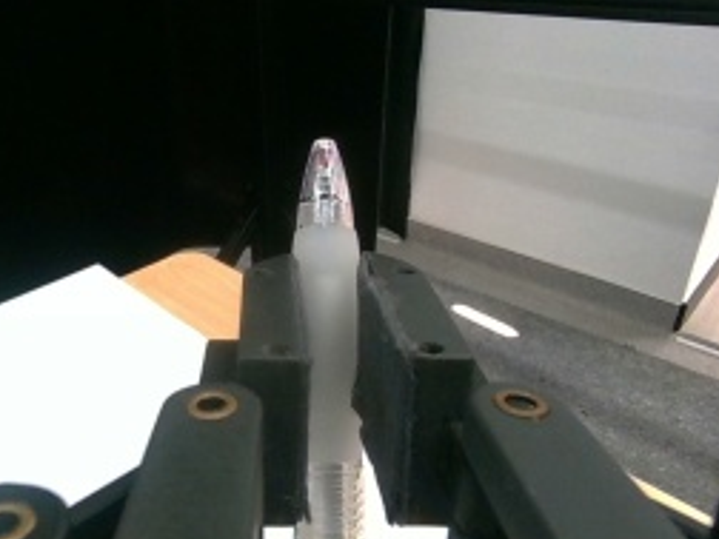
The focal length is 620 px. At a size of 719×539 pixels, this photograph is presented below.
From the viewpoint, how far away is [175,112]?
108.2 cm

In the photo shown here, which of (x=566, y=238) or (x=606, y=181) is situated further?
(x=566, y=238)

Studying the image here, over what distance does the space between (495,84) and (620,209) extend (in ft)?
1.358

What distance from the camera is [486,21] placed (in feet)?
4.942

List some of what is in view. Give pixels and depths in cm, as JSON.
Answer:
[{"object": "translucent pen", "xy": [326, 286], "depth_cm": 9.2}]

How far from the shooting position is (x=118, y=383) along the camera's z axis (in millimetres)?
380

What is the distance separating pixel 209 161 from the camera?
1.195 m

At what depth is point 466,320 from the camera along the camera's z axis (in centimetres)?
159.3

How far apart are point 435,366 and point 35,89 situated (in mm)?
935

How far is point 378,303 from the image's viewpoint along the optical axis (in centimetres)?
8.5

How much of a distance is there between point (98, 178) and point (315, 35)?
20.35 inches

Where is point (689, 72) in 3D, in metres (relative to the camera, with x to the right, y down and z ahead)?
(0.643, -0.390, 1.324)

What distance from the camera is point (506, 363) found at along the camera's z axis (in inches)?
57.19

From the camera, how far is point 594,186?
1.526 metres

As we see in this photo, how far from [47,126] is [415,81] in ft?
3.427

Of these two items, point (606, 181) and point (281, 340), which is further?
point (606, 181)

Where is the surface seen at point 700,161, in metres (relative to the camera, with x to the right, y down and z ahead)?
(0.694, -0.223, 1.382)

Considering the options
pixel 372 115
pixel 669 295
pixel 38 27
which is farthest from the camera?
pixel 669 295
